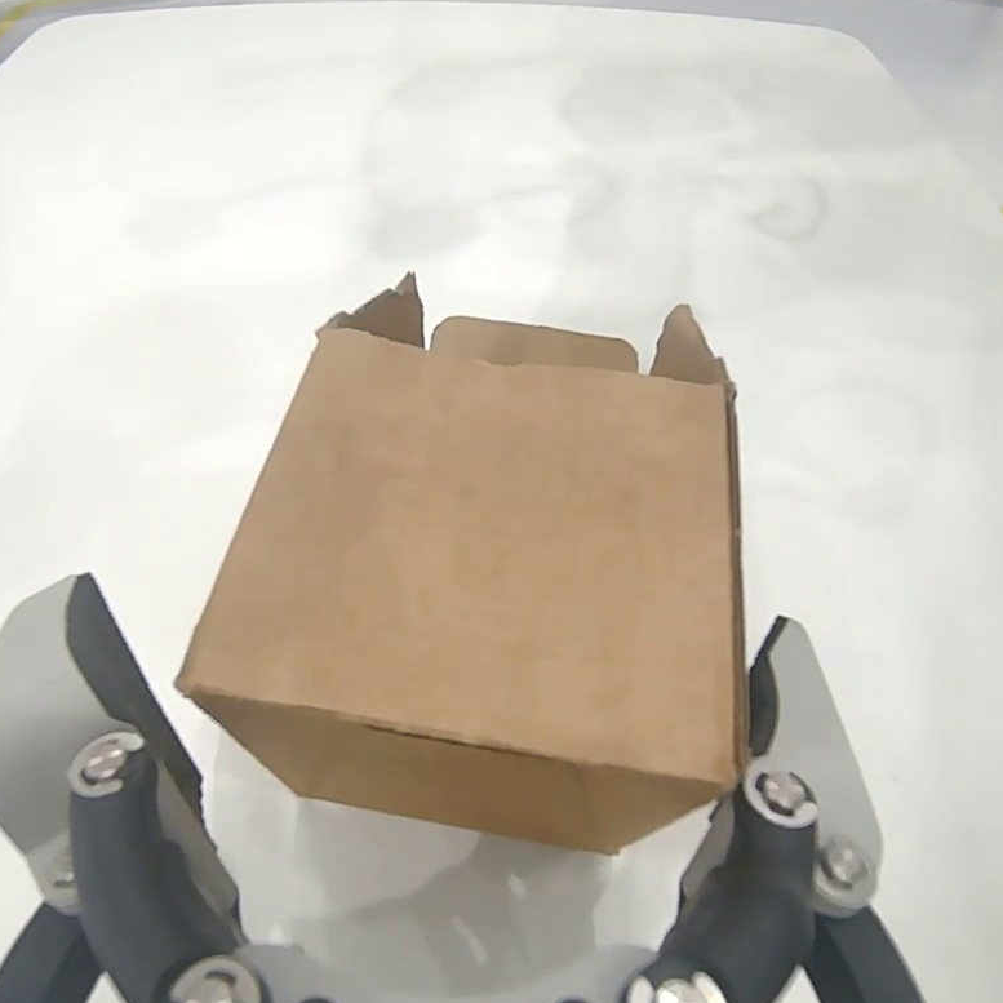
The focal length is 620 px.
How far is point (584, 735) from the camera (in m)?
0.09
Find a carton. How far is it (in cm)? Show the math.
Position in the image: (493, 575)
Endpoints: (234, 534), (742, 592)
Span in the image = √((742 − 234)² + (592 − 534)²) = 511 px
Actual span ≈ 8.5 cm
Depth = focal length × actual span / span in the image = 620 × 8.5 / 511 = 10.3 cm
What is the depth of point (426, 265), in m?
0.27
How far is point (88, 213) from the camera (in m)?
0.29
